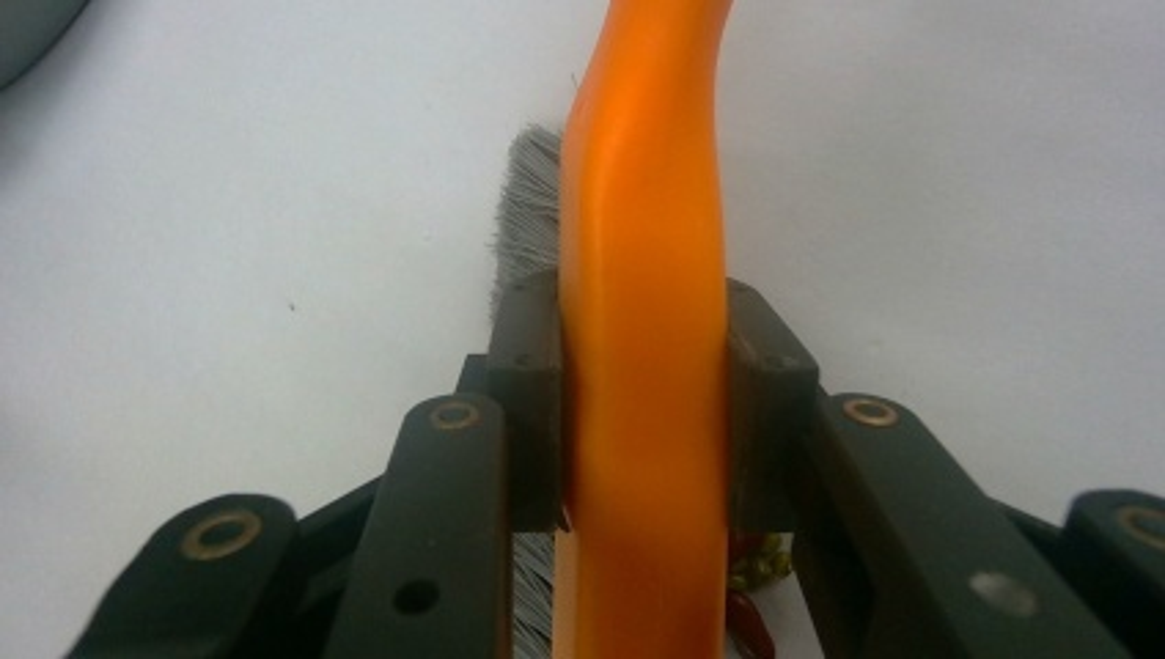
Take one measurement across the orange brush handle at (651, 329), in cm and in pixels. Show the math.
Physical span ≈ 2.2 cm
Endpoints: (565, 328), (724, 330)
Span in pixels = √((724 − 565)² + (330 − 328)²) = 159 px
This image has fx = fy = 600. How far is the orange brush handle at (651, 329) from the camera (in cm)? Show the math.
Distance = focal length × physical span ÷ span in pixels = 600 × 2.2 ÷ 159 = 8.3 cm
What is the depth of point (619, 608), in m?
0.080
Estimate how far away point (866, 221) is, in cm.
12.1
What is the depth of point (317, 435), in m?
0.161
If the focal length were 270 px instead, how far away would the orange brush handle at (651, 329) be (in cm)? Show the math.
Distance = focal length × physical span ÷ span in pixels = 270 × 2.2 ÷ 159 = 3.7 cm
